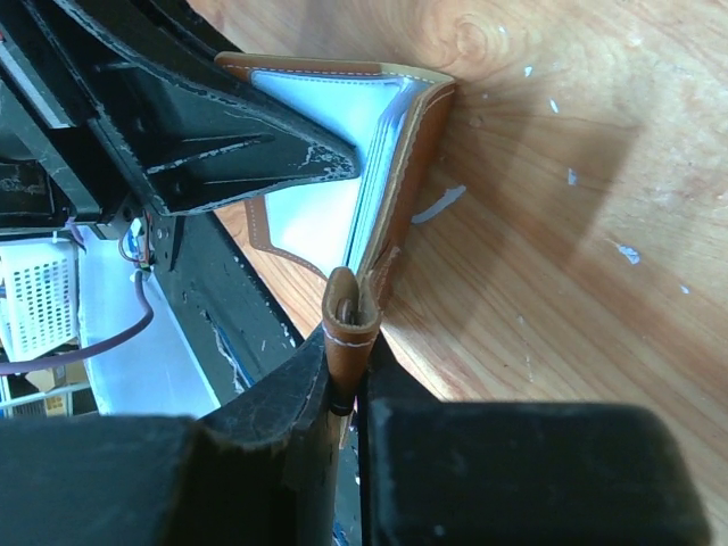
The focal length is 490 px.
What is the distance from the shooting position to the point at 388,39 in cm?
18.6

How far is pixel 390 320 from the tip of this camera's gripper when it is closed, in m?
0.060

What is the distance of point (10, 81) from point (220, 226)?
0.195 metres

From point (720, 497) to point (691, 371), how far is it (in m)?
0.031

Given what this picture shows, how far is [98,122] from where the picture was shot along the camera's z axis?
0.164m

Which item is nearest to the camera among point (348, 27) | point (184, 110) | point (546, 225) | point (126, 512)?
point (126, 512)

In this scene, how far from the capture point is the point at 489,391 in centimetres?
17.0

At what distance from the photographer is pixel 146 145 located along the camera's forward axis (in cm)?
17.8

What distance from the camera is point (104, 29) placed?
0.466 ft

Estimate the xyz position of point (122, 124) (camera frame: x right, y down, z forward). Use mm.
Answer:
(-83, -51, 167)

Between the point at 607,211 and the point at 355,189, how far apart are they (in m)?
0.100

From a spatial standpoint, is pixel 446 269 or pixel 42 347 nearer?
pixel 446 269

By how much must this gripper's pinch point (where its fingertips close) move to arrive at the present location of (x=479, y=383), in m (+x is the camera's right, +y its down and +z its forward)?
(0.045, 0.022, 0.024)

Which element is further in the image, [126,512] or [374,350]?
[374,350]

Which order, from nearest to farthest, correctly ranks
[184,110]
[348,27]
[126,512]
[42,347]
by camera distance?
[126,512]
[184,110]
[348,27]
[42,347]

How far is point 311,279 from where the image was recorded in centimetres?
25.1

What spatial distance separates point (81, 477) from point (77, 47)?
0.520 feet

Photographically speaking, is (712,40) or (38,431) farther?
(712,40)

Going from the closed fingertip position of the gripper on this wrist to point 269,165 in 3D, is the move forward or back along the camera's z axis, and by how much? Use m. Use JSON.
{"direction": "forward", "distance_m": 0.043}

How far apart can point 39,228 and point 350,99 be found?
0.321 metres

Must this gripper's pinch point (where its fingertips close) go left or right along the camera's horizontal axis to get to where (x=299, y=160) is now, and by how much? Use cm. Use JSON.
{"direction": "left", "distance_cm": 2.1}

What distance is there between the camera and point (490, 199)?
0.522ft

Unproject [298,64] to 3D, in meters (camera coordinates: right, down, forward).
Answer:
(-0.022, -0.072, 0.167)

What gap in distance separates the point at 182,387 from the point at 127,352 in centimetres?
19.7

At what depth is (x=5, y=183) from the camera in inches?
13.65

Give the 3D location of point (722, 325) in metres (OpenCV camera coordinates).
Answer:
(0.085, 0.012, 0.113)

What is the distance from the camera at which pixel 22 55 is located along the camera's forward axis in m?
0.138
